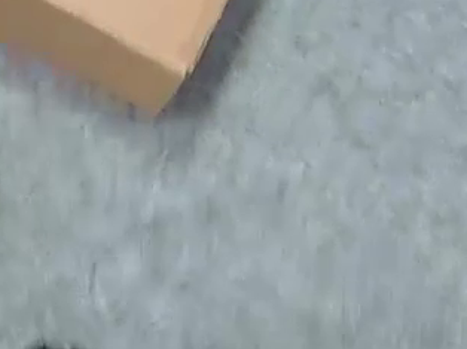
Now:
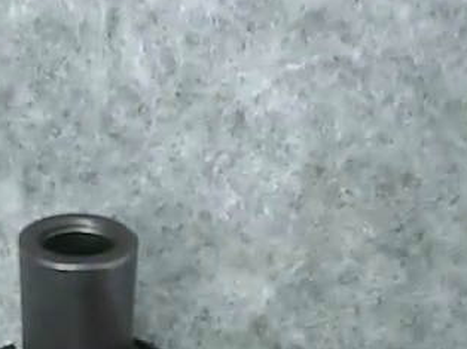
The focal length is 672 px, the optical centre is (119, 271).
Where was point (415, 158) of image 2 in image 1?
[241, 347]
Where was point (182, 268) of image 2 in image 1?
out of view
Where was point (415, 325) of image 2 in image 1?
out of view
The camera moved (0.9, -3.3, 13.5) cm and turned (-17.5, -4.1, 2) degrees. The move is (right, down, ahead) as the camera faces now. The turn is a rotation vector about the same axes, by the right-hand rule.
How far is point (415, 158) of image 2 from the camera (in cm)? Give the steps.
Match in image 1: (241, 347)
Lens distortion: small
Corrected for the turn = (241, 347) rotated by (17.5, 4.1, -2) degrees = (293, 134)
Disparity in x = 293 - 415 = -122 px
Pixels from centre = 293 - 119 = 174 px
Depth = (focal length * move right - pixels from centre * move ahead) / disparity = (672 * 0.9 - 174 * 13.5) / (-122) = (604.8 - 2349) / (-122) = -1744.2 / (-122) = 14.3 cm
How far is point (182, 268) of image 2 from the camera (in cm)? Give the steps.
Match in image 1: out of view, so can't triangulate
Depth: about 13.7 cm
